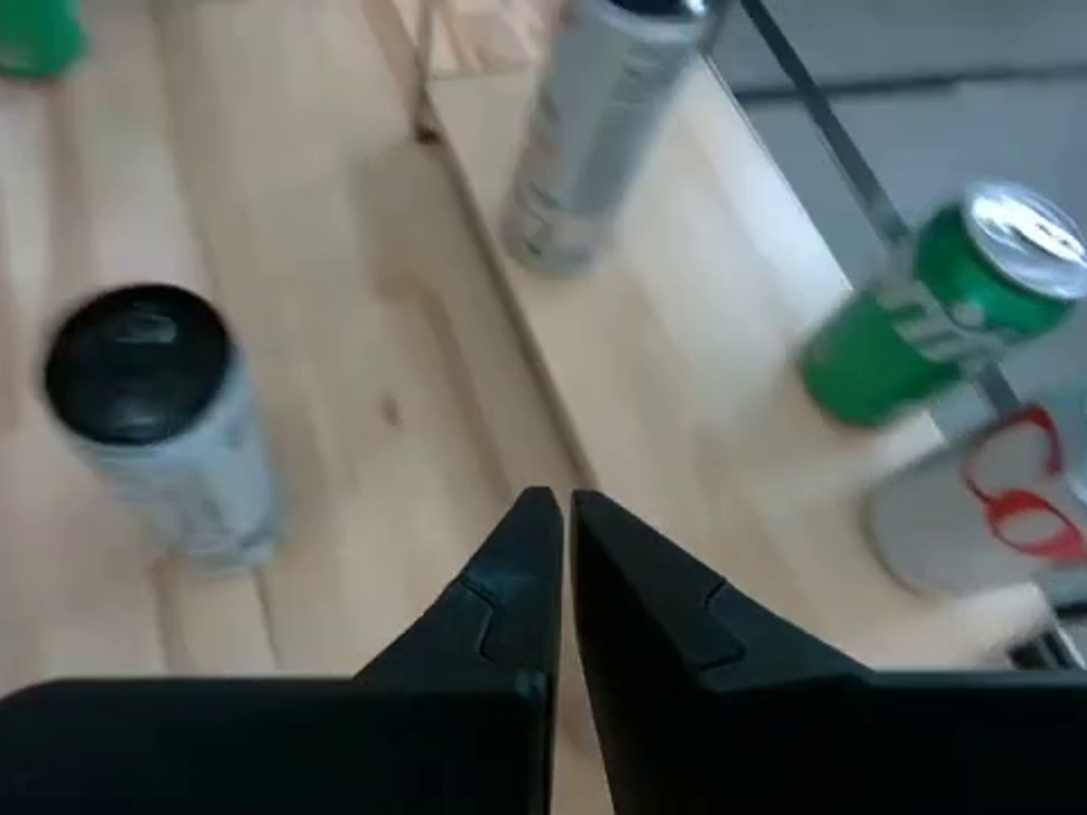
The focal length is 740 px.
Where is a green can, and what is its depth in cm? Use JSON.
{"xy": [990, 275], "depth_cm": 28.1}
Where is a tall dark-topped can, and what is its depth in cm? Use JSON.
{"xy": [143, 374], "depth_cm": 21.1}
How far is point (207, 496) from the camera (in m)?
0.245
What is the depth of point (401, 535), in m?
0.361
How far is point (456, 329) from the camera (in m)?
0.418
